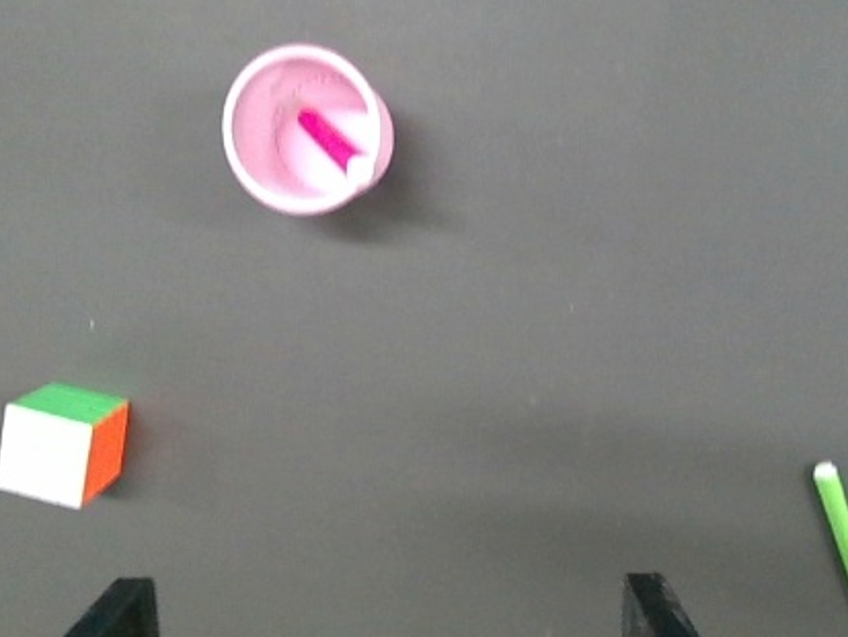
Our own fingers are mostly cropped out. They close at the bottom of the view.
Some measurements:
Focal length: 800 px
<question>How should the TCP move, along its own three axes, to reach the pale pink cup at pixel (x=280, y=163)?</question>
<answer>Shift 9.5 centimeters left, 13.6 centimeters up and 35.8 centimeters forward.</answer>
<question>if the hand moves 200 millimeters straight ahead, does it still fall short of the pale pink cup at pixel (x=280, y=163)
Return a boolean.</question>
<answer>true</answer>
